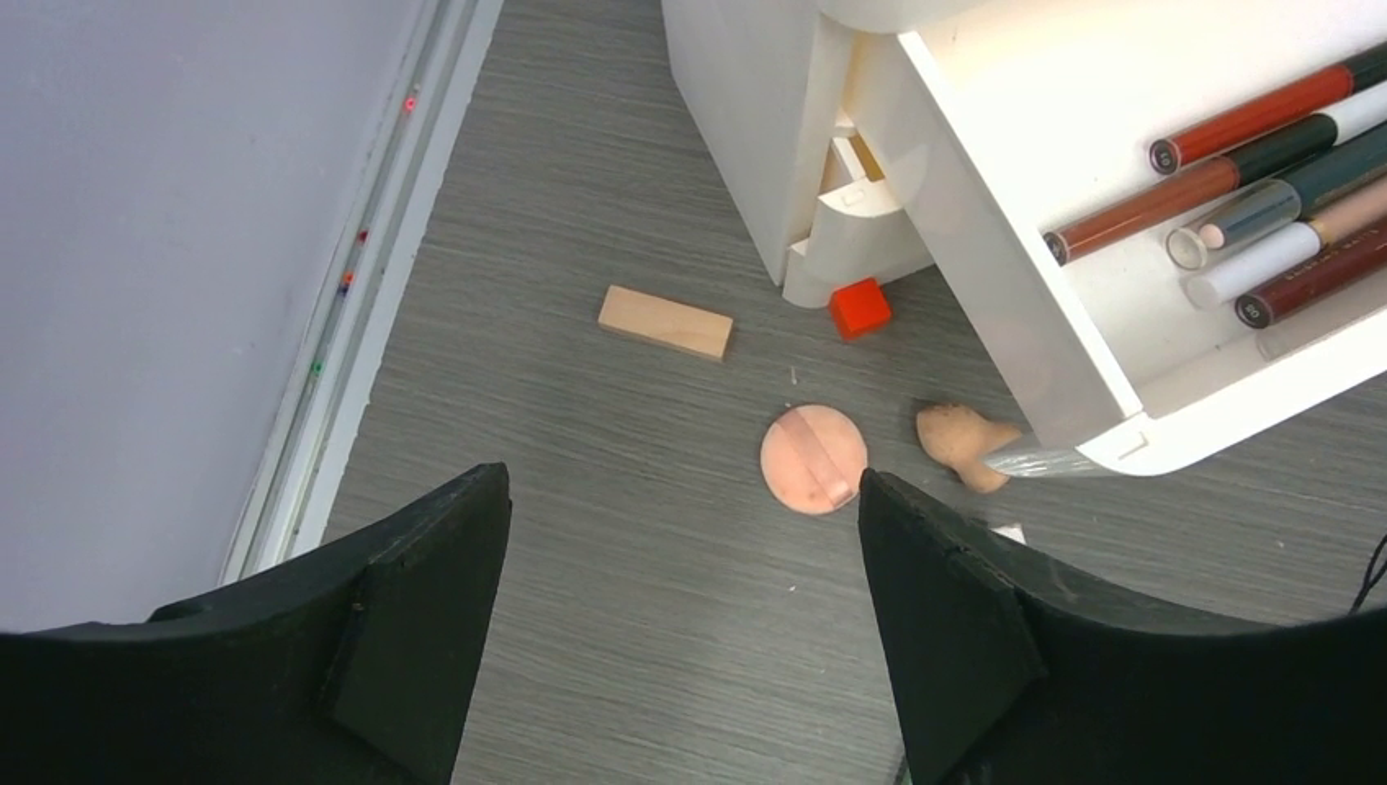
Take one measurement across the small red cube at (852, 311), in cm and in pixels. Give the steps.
Actual span: about 3.1 cm
Edges: (832, 322), (884, 296)
Span in pixels = sqrt((884 - 832)^2 + (322 - 296)^2) = 58 px
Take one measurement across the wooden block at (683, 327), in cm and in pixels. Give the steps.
Actual span: about 7.7 cm
Edges: (601, 304), (729, 340)
Span in pixels = sqrt((729 - 601)^2 + (340 - 304)^2) = 133 px
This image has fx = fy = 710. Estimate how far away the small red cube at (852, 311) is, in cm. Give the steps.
Distance = focal length * actual span / span in pixels = 710 * 3.1 / 58 = 37.9 cm
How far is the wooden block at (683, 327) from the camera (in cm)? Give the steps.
Distance = focal length * actual span / span in pixels = 710 * 7.7 / 133 = 41.1 cm
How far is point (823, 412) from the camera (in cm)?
39.5
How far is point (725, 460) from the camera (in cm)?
40.3
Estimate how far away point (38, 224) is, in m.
0.297
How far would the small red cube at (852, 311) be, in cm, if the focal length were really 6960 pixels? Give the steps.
Distance = focal length * actual span / span in pixels = 6960 * 3.1 / 58 = 372.0 cm
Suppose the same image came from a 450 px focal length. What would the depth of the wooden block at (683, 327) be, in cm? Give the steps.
Distance = focal length * actual span / span in pixels = 450 * 7.7 / 133 = 26.1 cm
